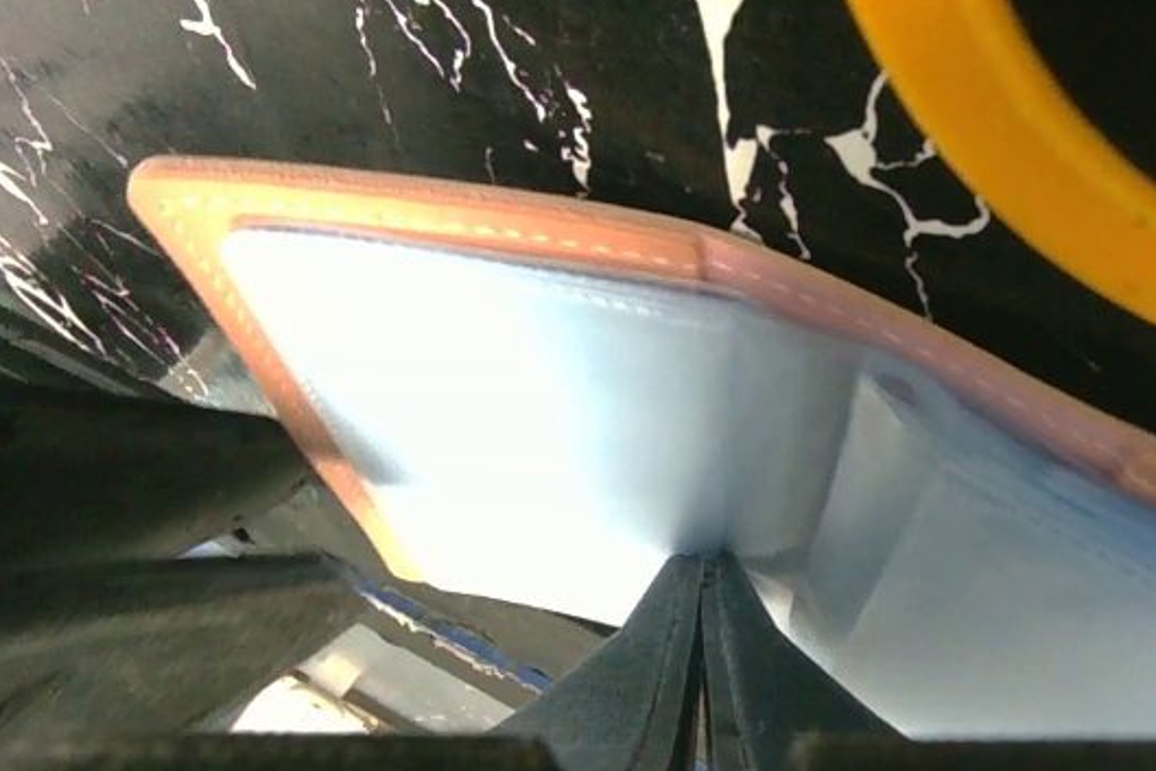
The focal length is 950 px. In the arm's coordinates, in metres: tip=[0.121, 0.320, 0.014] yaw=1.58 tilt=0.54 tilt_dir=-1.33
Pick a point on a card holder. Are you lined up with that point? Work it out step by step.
Card holder: pixel (584, 389)
Where the gripper would land: (710, 553)
Offset right in the image ≈ -0.014 m
Offset up in the image ≈ 0.043 m
Image right, in the arm's axes = (cos(yaw), sin(yaw)) = (cos(1.58), sin(1.58)) = (-0.009, 1.000)
Image up, in the arm's axes = (-sin(yaw), cos(yaw)) = (-1.000, -0.009)
Move = offset right × image right + offset up × image up = -0.014 × (-0.009, 1.000) + 0.043 × (-1.000, -0.009) = (-0.043, -0.014) m
Target = tip + move = (0.121, 0.320) + (-0.043, -0.014) = (0.078, 0.306) m
Distance to move = √((-0.043)² + (-0.014)²) = 0.045 m
Lined up (within 0.02 m)? 0.045 ≥ 0.02, so no
